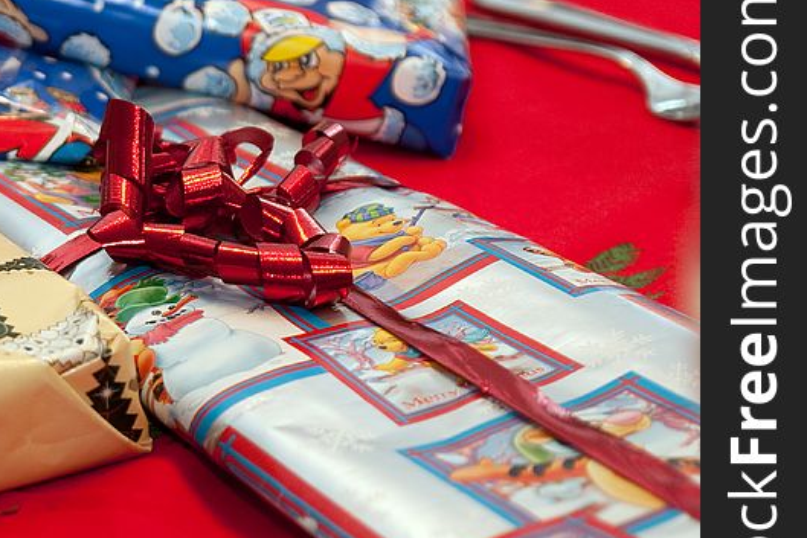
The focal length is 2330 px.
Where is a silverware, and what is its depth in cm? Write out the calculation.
Position in the image: (646, 73)
Endpoints: (472, 16), (700, 104)
Apparent size = sqrt((700 - 472)^2 + (104 - 16)^2) = 244 px
Physical size ≈ 9.3 cm
Depth = focal length * physical size / apparent size = 2330 * 9.3 / 244 = 88.8 cm
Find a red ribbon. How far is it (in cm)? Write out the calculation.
Position in the image: (299, 259)
Endpoints: (98, 140), (697, 488)
Apparent size = sqrt((697 - 98)^2 + (488 - 140)^2) = 693 px
Physical size ≈ 21.5 cm
Depth = focal length * physical size / apparent size = 2330 * 21.5 / 693 = 72.3 cm
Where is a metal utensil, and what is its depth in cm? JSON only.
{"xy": [580, 20], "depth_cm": 92.8}
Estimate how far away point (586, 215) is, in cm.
80.1
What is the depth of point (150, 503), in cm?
66.4
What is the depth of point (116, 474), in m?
0.675
